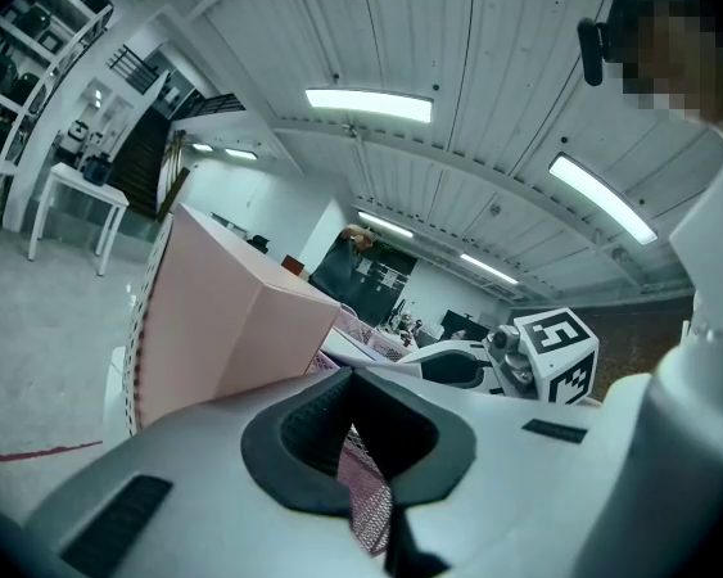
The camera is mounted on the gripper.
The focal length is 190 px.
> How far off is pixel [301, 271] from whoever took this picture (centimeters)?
~322 centimeters
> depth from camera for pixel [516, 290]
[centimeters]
~398 centimeters
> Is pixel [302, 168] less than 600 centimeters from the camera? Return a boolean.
True
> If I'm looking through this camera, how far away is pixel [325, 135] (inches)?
~84 inches
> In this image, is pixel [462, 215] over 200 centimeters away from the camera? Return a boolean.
True
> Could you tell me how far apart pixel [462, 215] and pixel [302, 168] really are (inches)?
~125 inches
